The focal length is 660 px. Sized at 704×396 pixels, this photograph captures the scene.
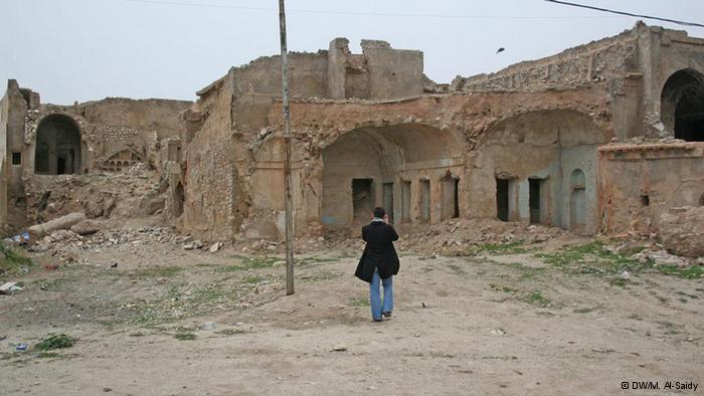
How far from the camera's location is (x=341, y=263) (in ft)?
51.6

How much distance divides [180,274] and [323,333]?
8.04 metres

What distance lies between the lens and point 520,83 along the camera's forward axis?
85.6 feet

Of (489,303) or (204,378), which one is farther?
(489,303)

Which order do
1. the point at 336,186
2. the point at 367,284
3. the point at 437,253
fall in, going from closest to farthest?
the point at 367,284
the point at 437,253
the point at 336,186

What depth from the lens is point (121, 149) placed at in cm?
3772

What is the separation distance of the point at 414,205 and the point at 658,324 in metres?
13.2

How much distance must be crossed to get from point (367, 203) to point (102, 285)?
11.8 m

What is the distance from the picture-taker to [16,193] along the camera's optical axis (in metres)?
32.9

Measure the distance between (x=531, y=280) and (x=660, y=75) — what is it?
11.6 meters

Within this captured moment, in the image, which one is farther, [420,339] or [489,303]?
[489,303]

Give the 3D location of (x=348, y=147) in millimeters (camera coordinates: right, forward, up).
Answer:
(-124, 23219, 1792)

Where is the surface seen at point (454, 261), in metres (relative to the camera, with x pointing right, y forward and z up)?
(2.43, 15.63, -1.52)

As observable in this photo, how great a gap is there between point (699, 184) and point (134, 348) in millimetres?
13452

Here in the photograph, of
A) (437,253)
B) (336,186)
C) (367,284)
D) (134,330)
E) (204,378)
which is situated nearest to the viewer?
(204,378)

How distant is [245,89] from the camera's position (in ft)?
72.9

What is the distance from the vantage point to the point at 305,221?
1961cm

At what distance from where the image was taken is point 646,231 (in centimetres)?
1628

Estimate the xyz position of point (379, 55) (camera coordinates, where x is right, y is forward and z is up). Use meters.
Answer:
(1.06, 25.11, 5.43)

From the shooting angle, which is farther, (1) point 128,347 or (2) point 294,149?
(2) point 294,149

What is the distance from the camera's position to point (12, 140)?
113ft

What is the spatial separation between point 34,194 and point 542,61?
24.4 m

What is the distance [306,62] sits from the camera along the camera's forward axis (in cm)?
2516
